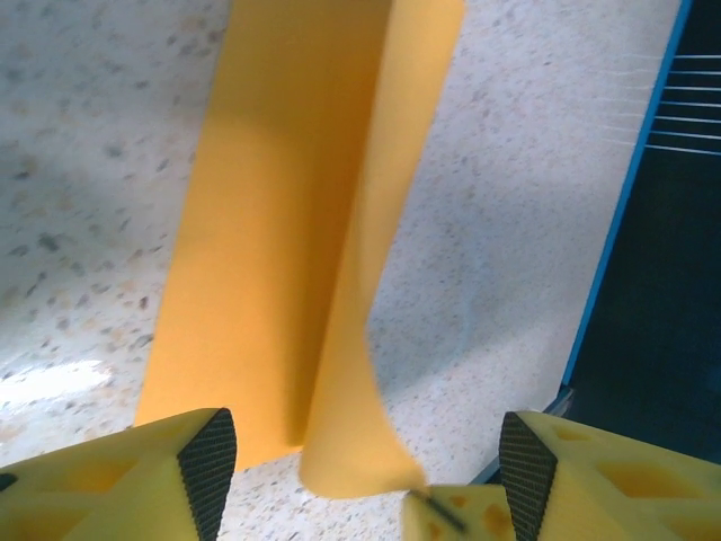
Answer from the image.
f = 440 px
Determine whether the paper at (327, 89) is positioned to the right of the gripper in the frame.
No.
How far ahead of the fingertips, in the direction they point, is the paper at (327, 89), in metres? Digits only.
0.095
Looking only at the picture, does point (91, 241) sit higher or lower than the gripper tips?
Higher.
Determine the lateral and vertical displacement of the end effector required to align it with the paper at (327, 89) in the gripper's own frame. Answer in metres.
0.014 to the left / 0.060 up
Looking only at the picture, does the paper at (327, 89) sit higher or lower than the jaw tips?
Higher.
